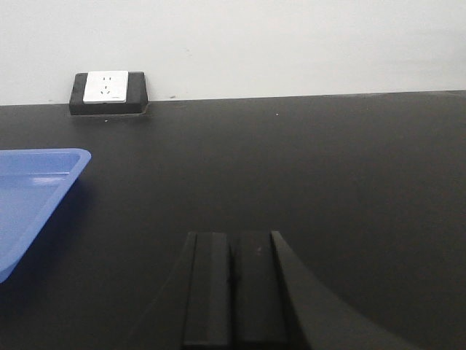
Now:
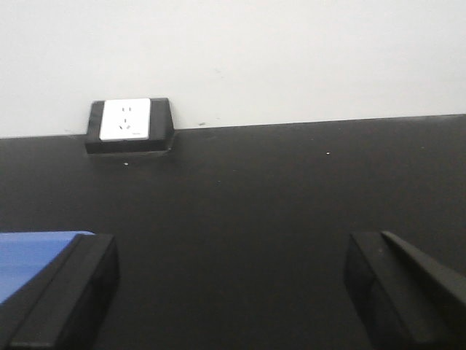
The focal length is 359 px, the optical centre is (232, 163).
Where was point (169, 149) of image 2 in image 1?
[143, 112]
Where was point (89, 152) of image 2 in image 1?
[72, 113]
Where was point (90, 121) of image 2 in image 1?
[74, 88]
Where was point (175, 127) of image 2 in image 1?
[149, 99]
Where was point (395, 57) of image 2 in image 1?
[331, 43]
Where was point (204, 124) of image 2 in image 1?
[175, 97]
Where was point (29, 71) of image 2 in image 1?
[21, 44]
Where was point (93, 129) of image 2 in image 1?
[77, 94]
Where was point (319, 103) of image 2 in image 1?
[271, 81]
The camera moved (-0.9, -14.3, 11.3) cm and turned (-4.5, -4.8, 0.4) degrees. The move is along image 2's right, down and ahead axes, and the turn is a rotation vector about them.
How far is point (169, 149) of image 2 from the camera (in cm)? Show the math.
Same point in image 1: (143, 112)
Lens distortion: small
With the camera's turn undone = (143, 112) rotated by (4.5, 4.8, -0.4) degrees = (173, 84)
Shift in y = 84 - 149 = -65 px
Pixels from centre = 84 - 163 = -79 px
Depth = (focal length * move down - pixels from centre * move ahead) / shift = (359 * (-14.3) - (-79) * 11.3) / (-65) = (-5133.7 - (-892.7)) / (-65) = -4241 / (-65) = 65.2 cm
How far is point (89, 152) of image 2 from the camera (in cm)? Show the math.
Same point in image 1: (72, 113)
Lens distortion: small
With the camera's turn undone = (72, 113) rotated by (4.5, 4.8, -0.4) degrees = (105, 87)
Shift in y = 87 - 152 = -65 px
Pixels from centre = 87 - 163 = -76 px
Depth = (focal length * move down - pixels from centre * move ahead) / shift = (359 * (-14.3) - (-76) * 11.3) / (-65) = (-5133.7 - (-858.8)) / (-65) = -4274.9 / (-65) = 65.8 cm
